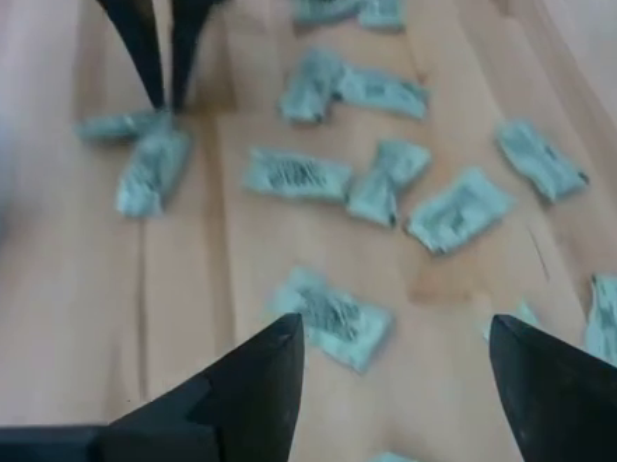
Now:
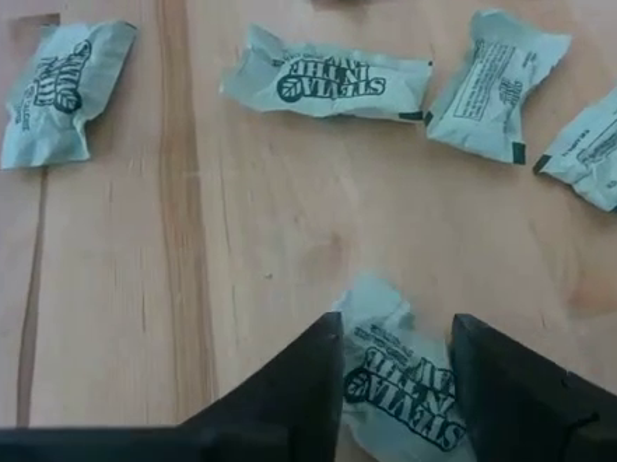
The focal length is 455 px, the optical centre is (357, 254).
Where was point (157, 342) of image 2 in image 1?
[206, 312]
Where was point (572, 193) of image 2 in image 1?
[419, 242]
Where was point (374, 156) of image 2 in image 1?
[319, 218]
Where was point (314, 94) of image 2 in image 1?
[288, 184]
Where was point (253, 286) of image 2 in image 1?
[255, 285]
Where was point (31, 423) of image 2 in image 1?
[146, 348]
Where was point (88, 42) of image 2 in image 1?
[162, 147]
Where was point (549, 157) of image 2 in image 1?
[410, 223]
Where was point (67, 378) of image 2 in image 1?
[163, 328]
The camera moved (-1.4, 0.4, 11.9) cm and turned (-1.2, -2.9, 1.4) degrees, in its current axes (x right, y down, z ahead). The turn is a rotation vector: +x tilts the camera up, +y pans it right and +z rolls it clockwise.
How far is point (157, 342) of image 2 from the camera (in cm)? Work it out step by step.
Same point in image 1: (206, 312)
Lens distortion: small
Without the rotation = (206, 312) rotated by (1.2, 2.9, -1.4) degrees = (233, 305)
Parallax in x = 233 - 157 = 76 px
Pixels from centre = 233 - 357 = -124 px
Depth = (focal length * move right - pixels from centre * move ahead) / parallax = (455 * (-1.4) - (-124) * 11.9) / 76 = (-637 - (-1475.6)) / 76 = 838.6 / 76 = 11.0 cm
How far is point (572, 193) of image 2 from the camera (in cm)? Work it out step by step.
Same point in image 1: (419, 242)
Lens distortion: small
Without the rotation = (419, 242) rotated by (1.2, 2.9, -1.4) degrees = (442, 231)
Parallax in x = 442 - 572 = -130 px
Pixels from centre = 442 - 357 = 85 px
Depth = (focal length * move right - pixels from centre * move ahead) / parallax = (455 * (-1.4) - 85 * 11.9) / (-130) = (-637 - 1011.5) / (-130) = -1648.5 / (-130) = 12.7 cm
